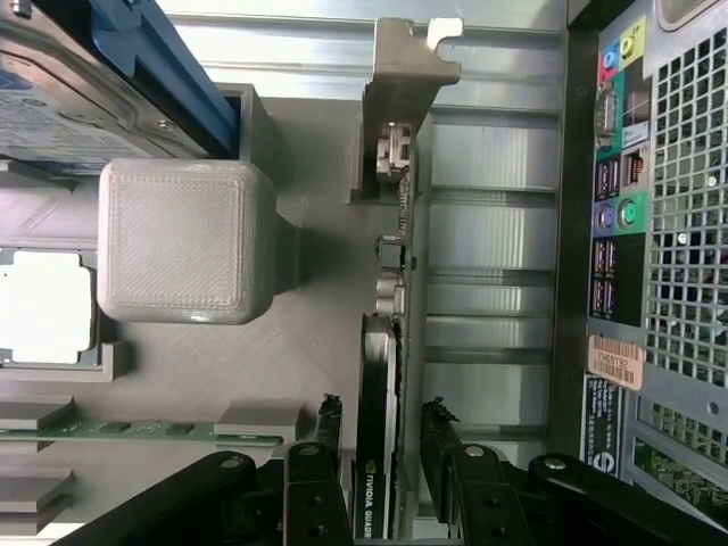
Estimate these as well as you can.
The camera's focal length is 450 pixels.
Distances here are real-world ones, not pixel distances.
The point at (609, 497) from the point at (68, 129), distance? Roughly is fine.
Answer:
17 cm
The point at (670, 325) from the point at (377, 198), distance? Roughly is fine.
Answer:
13 cm
The point at (543, 168) from the point at (496, 122), distance? Roughly is fine.
Answer:
3 cm
Give me the depth of the point at (670, 325). Roughly is fine.
Answer:
16 cm
How far away does the point at (543, 168) sit from the point where this was shot? Roughly is fine.
Answer:
22 cm
From the camera, how far is the point at (189, 168)? Roughly is fine.
Answer:
8 cm
